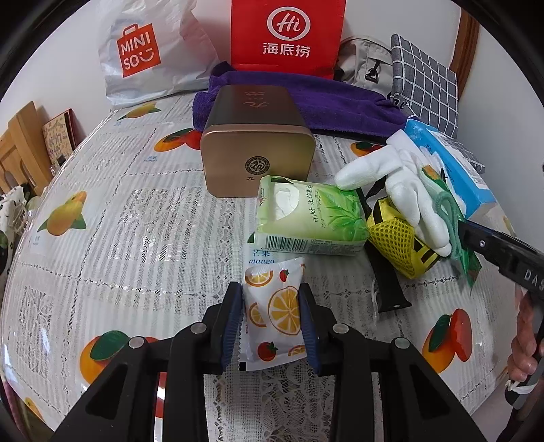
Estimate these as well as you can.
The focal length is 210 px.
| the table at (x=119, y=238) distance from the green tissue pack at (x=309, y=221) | 14.8 cm |
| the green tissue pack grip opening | 5.1 cm |
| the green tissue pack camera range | 12.9 cm |
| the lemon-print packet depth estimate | 10.9 cm |
